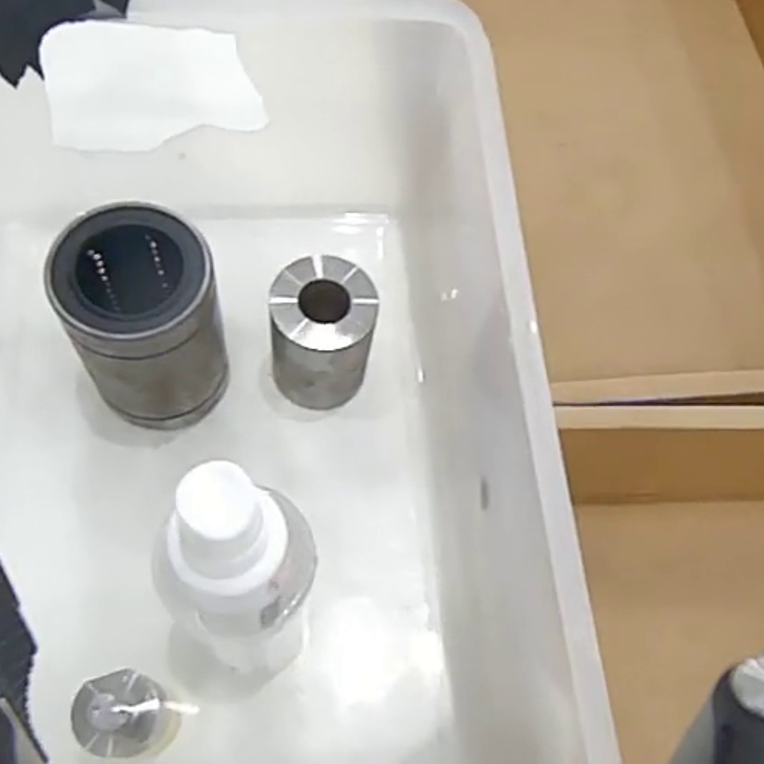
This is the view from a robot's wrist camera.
Query: Give me a length estimate for the dark cylindrical bearing near column 131, row 280.
Options: 7.8 cm | 4.7 cm
Result: 7.8 cm
Query: Looking at the picture, what's the actual width of the dark cylindrical bearing near column 131, row 280?
Options: 4.5 cm | 1.5 cm | 2.6 cm
Result: 4.5 cm
